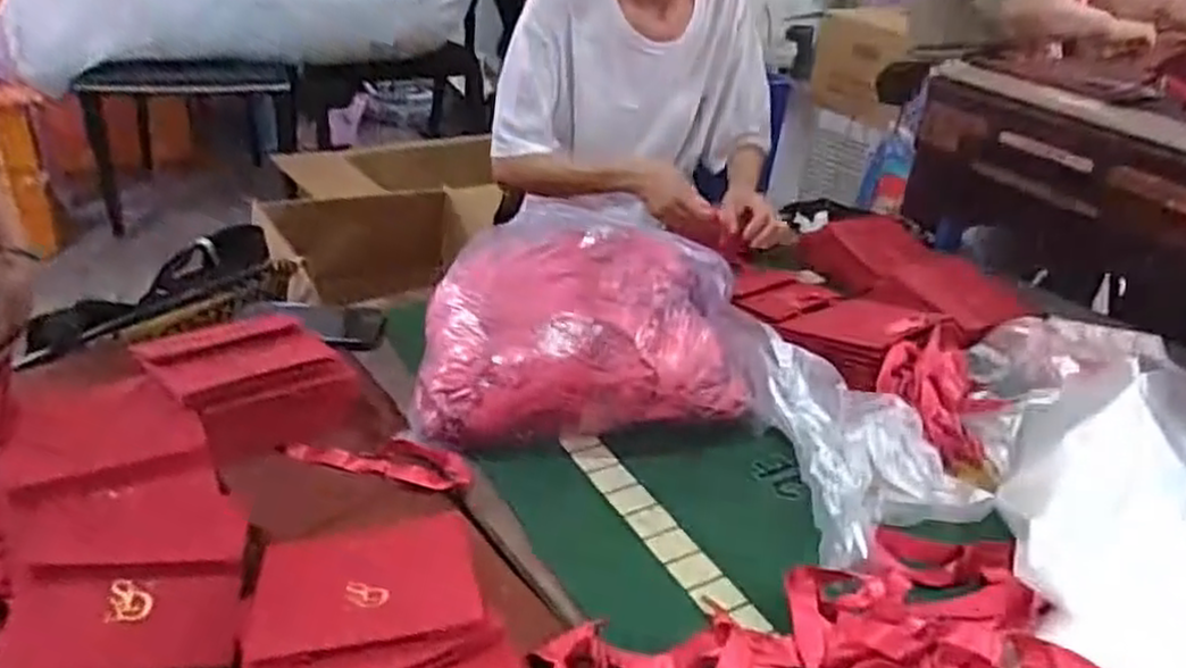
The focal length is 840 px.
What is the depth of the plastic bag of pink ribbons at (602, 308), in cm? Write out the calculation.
Opposite edges: (414, 386), (751, 386)
Physical size ≈ 33.9 cm
Size in pixels = 751 − 414 = 337 px
Depth = focal length × physical size ÷ size in pixels = 840 × 33.9 ÷ 337 = 84.5 cm
